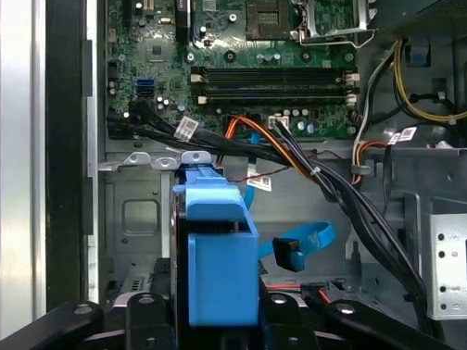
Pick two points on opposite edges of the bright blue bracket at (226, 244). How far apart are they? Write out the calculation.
True span ≈ 2.1 cm
Endpoints: (188, 249), (258, 241)
Span in pixels = sqrt((258 - 188)^2 + (249 - 241)^2) = 70 px
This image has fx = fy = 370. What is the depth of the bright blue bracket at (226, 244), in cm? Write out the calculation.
Depth = focal length * true span / span in pixels = 370 * 2.1 / 70 = 11.1 cm
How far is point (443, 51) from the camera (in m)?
0.373
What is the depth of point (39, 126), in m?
0.373
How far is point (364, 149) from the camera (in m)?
0.336
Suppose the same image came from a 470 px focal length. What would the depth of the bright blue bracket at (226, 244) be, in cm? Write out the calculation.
Depth = focal length * true span / span in pixels = 470 * 2.1 / 70 = 14.1 cm
